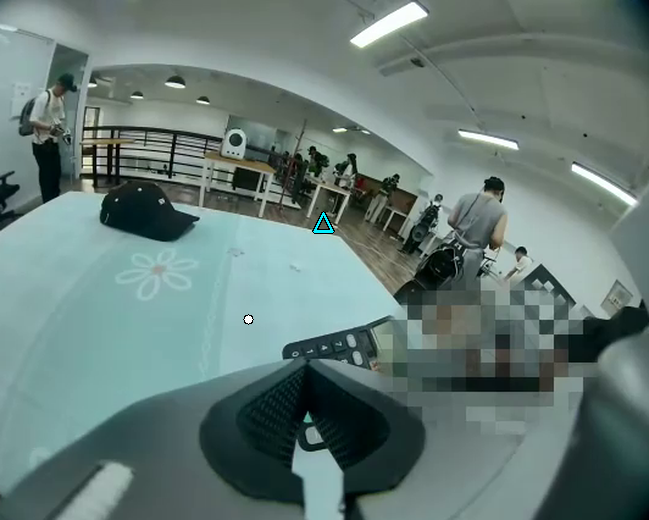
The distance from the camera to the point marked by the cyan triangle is 3.66 meters.
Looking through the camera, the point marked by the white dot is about 0.29 meters away.
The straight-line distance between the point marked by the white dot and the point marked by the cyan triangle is 3.48 meters.
